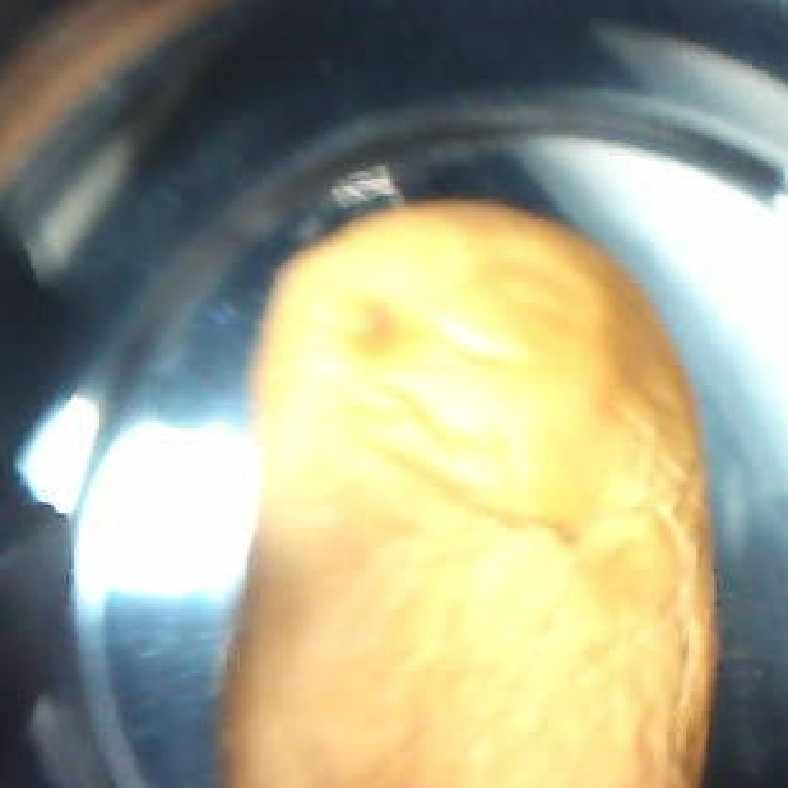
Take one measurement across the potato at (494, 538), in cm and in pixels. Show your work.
True size ≈ 4.2 cm
Edge pixels: (253, 538), (710, 538)
Apparent size = 710 − 253 = 457 px
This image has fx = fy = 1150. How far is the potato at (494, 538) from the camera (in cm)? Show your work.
Distance from the camera = focal length × true size / apparent size = 1150 × 4.2 / 457 = 10.6 cm
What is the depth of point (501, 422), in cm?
10.5
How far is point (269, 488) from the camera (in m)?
0.108
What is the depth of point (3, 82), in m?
0.138
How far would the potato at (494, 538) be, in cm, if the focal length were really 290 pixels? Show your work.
Distance from the camera = focal length × true size / apparent size = 290 × 4.2 / 457 = 2.7 cm
